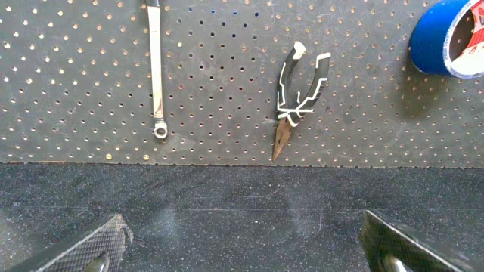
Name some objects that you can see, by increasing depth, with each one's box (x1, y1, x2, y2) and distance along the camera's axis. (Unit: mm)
- blue tape roll: [410, 0, 484, 79], 287 mm
- black and white pliers: [272, 42, 330, 162], 330 mm
- silver metal wrench: [147, 0, 168, 139], 343 mm

